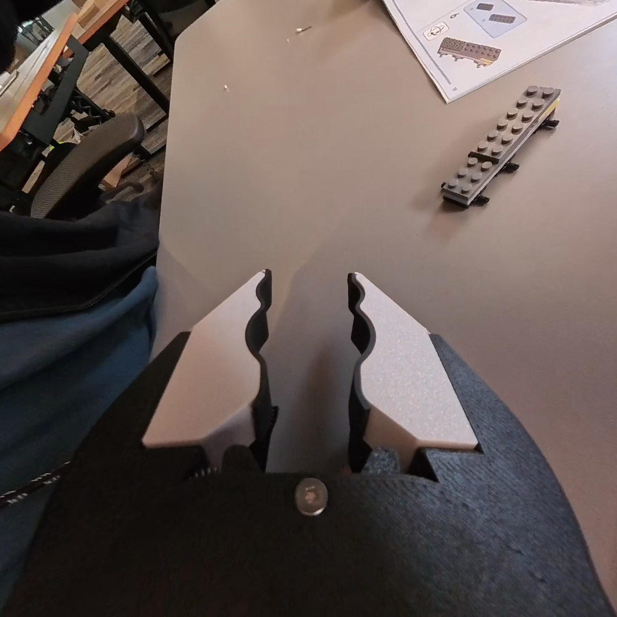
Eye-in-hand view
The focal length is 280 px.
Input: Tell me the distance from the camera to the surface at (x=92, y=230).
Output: I'd estimate 272 mm.
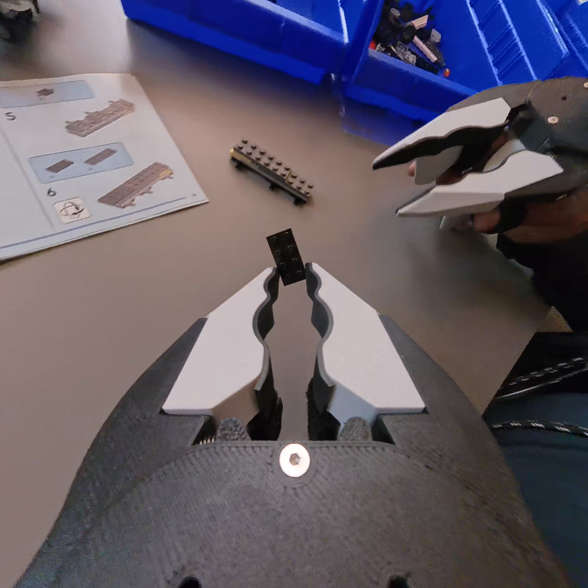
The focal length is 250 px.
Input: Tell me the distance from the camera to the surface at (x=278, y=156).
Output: I'd estimate 230 mm.
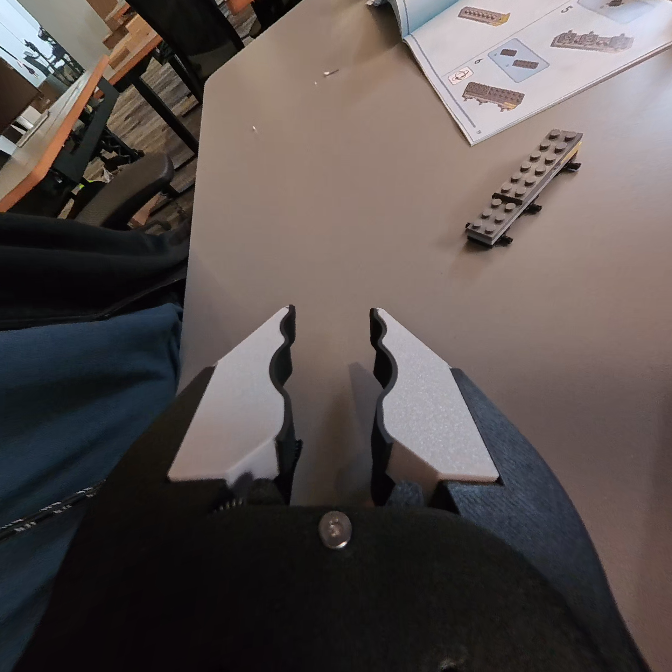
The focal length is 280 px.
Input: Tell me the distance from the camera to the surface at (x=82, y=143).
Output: I'd estimate 1313 mm.
